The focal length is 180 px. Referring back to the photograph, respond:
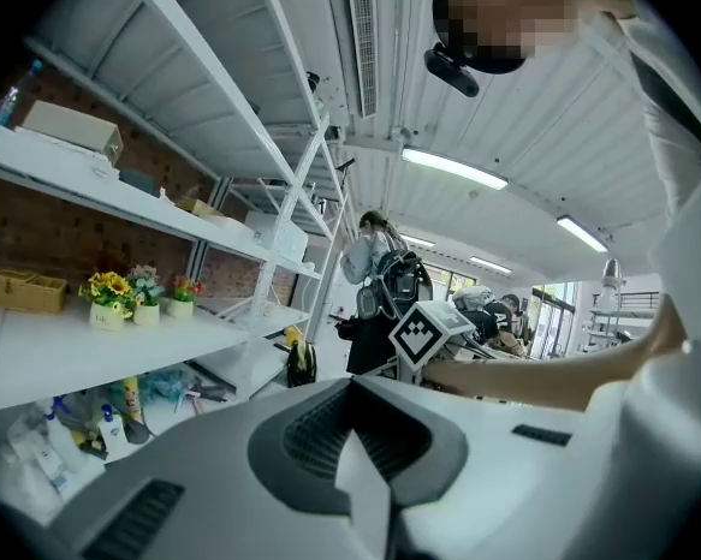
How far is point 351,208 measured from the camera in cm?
340.8

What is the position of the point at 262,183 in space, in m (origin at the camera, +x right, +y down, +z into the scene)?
(-0.522, -0.583, 0.960)

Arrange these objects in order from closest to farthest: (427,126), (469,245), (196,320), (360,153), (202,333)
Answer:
1. (202,333)
2. (196,320)
3. (427,126)
4. (360,153)
5. (469,245)

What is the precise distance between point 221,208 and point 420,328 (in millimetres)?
1495

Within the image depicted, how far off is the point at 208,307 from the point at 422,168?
2.93 meters

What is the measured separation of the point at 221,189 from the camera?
101.1 centimetres

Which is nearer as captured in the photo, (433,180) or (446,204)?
(433,180)

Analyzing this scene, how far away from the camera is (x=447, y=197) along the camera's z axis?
2.71 metres

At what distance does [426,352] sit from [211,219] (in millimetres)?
994

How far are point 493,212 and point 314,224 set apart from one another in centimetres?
301.0

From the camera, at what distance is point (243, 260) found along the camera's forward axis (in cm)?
156.2

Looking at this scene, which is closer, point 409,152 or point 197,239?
point 197,239

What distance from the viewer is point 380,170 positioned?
258.7cm

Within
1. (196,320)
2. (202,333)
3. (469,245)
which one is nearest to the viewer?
(202,333)

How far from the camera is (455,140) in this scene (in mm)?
1614

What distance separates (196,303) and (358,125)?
2.47m

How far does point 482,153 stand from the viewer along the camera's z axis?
1607 millimetres

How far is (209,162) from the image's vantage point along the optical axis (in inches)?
31.00

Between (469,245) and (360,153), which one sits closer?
(360,153)

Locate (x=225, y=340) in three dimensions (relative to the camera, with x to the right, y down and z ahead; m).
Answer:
(-0.542, 0.258, 0.670)

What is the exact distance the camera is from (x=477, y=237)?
3553mm

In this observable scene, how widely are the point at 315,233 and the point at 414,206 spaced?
2412 millimetres

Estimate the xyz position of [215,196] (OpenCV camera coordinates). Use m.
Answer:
(-0.883, -0.559, 0.985)
